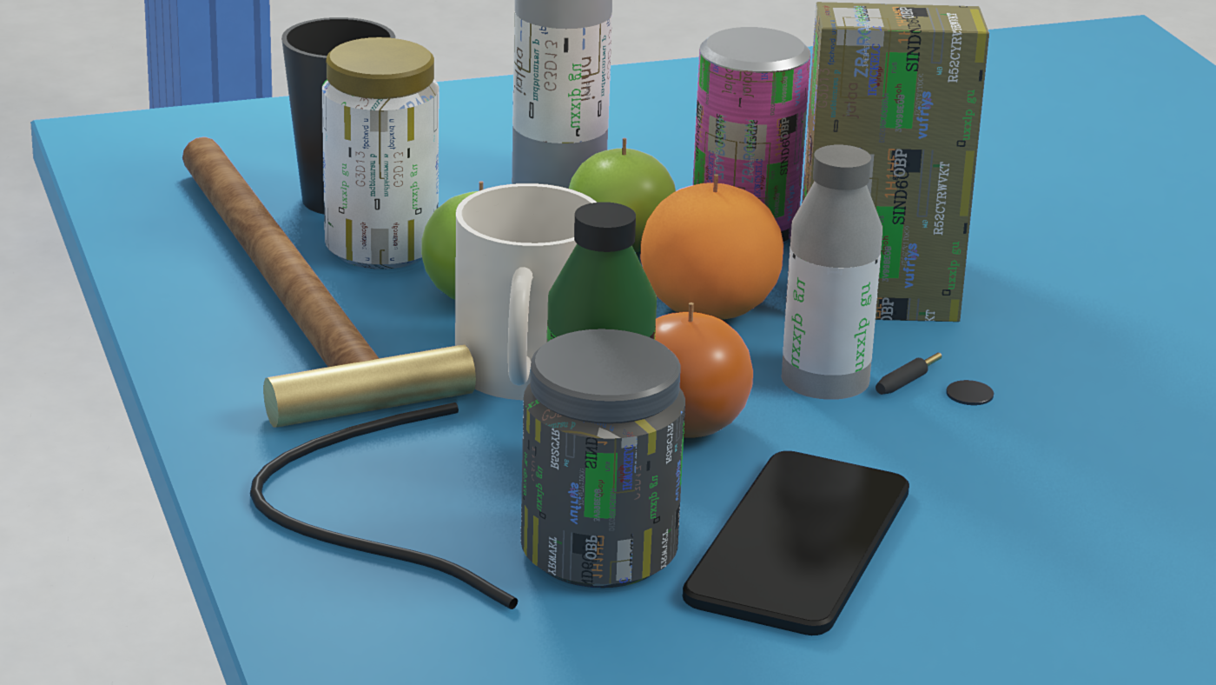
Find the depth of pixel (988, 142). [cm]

approximately 180 centimetres

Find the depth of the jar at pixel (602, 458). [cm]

approximately 126 centimetres

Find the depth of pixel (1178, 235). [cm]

approximately 168 centimetres

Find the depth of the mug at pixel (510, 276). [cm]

approximately 143 centimetres

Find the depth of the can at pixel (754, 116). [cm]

approximately 159 centimetres

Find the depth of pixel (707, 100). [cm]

approximately 161 centimetres

